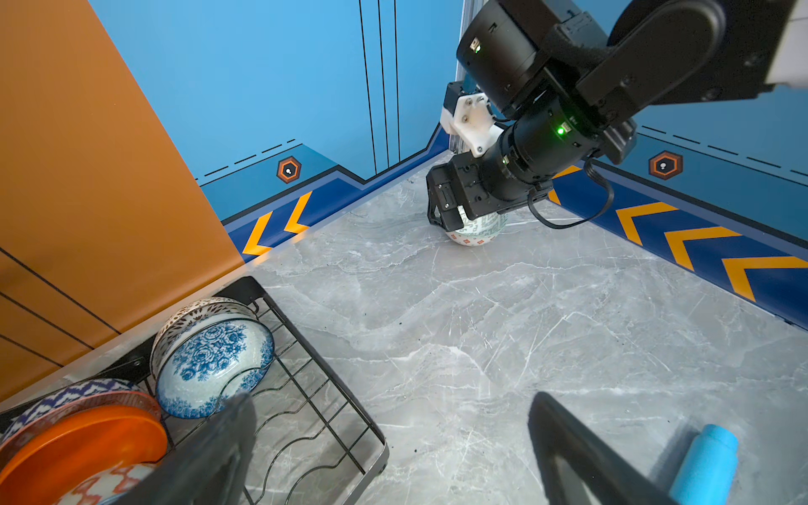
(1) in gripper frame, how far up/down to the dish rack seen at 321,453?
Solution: Down by 24.9 centimetres.
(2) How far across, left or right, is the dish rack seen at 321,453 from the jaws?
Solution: Left by 7.9 centimetres.
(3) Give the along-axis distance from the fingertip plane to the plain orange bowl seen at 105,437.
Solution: 10.4 centimetres.
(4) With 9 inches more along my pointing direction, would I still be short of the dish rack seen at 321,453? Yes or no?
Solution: No.
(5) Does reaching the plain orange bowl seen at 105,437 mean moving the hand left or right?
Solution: Left.
